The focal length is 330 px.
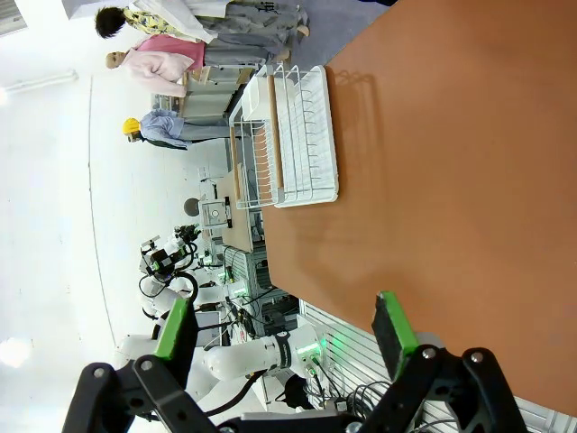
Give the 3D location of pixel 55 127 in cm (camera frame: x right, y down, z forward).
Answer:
(-411.2, -166.3, 452.7)

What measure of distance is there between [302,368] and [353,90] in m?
0.895

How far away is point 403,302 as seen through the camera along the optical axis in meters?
0.539

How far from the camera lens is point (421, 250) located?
0.490 meters

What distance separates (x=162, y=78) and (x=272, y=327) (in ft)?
7.490

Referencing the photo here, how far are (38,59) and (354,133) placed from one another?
5719 millimetres

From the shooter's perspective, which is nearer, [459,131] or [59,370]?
[459,131]

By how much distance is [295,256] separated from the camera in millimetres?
988

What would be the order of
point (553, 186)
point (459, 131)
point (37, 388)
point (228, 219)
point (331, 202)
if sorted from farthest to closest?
point (37, 388) → point (228, 219) → point (331, 202) → point (459, 131) → point (553, 186)

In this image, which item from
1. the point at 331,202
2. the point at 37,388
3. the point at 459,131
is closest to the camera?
the point at 459,131

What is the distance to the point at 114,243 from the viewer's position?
4.979 metres

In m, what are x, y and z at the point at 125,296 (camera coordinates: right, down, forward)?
(-2.744, 1.244, 4.922)

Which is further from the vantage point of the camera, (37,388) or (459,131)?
(37,388)

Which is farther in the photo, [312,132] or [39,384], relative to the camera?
[39,384]

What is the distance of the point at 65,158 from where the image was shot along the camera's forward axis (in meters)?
4.662

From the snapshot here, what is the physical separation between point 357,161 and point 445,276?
290 millimetres

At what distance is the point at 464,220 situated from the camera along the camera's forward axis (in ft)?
1.313

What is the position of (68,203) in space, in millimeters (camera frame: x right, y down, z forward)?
(-3767, -322, 4697)

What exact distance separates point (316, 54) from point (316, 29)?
0.229 meters

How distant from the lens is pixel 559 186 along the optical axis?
0.263 m

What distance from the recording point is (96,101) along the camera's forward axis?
4822 mm

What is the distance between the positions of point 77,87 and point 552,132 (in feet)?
21.076

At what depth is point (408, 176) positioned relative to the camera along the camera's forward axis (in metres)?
0.498
